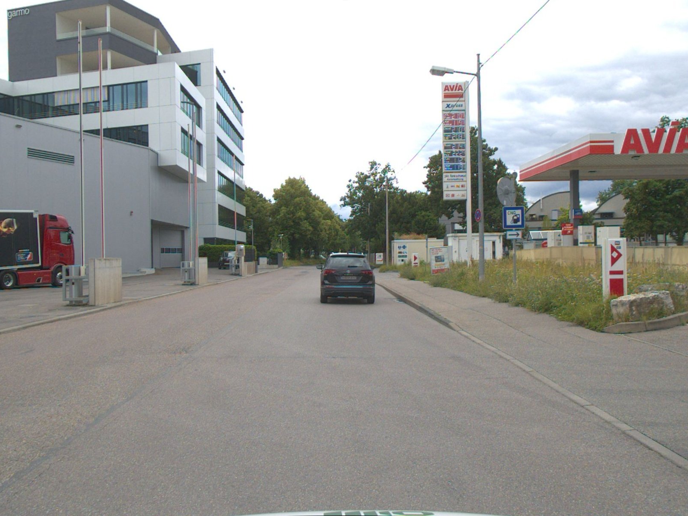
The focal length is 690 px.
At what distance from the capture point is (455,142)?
37.2 m

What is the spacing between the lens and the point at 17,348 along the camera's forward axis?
451 inches

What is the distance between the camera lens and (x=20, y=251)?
3603cm

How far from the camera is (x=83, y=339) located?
12.5 metres

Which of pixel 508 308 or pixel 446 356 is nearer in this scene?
pixel 446 356

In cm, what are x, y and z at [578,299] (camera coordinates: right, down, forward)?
(489, 83, 1448)

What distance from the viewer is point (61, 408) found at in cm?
701

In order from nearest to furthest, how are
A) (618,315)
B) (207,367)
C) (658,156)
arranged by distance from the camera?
(207,367), (618,315), (658,156)

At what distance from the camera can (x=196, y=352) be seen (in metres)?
11.1

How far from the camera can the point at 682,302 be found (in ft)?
43.9

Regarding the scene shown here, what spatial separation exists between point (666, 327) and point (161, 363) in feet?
28.5

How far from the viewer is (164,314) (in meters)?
18.4

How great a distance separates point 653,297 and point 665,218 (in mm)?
66617

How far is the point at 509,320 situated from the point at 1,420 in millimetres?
10483

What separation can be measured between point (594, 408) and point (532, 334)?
5619 mm

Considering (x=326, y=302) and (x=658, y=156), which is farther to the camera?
(x=658, y=156)

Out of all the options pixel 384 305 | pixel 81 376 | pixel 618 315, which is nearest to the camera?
pixel 81 376

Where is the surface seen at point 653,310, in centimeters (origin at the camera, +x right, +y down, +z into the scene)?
(566, 92, 1269)

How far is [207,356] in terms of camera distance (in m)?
10.6

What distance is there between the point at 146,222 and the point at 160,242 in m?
11.6

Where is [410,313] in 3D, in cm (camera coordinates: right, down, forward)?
(180, 142, 1869)

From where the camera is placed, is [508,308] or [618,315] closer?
[618,315]

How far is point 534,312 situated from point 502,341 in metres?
3.53
